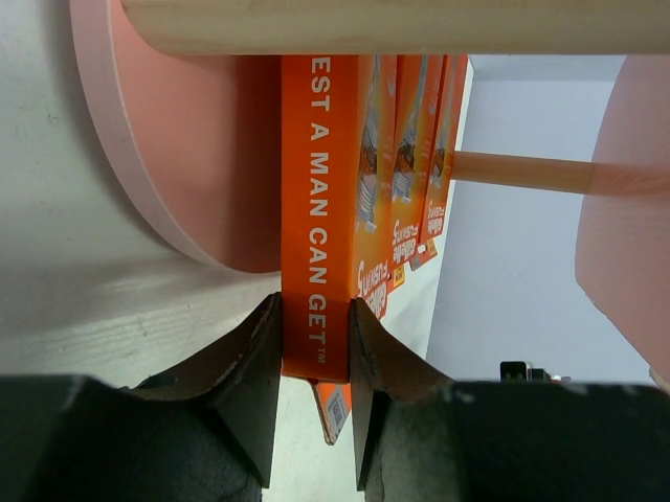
Input: how far away is point (99,320) from the camera in this shot
Use mm.
Output: around 147 mm
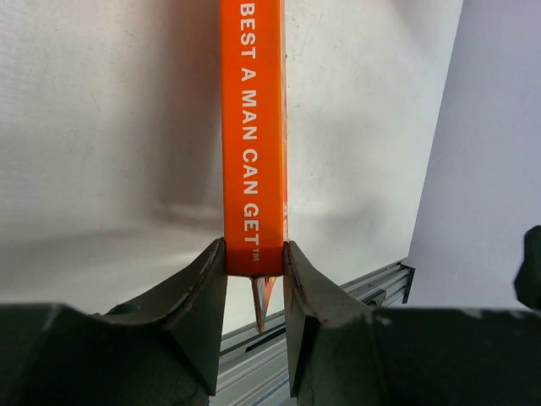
Input: how far away is point (155,52) from the camera in this shot
Use mm.
Output: around 184 mm
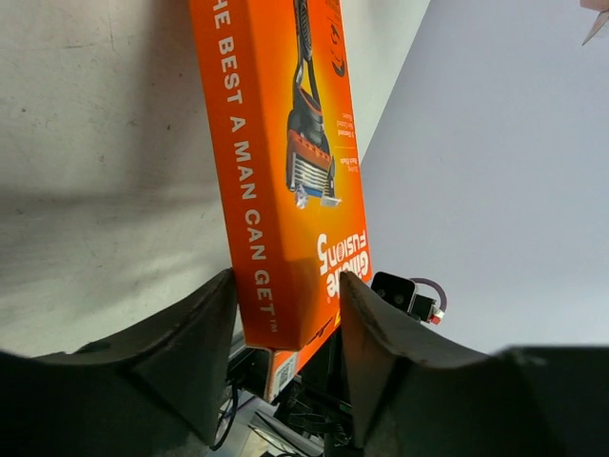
Input: how far away is point (256,178) from the camera in this shot
Use mm.
Output: around 127 mm
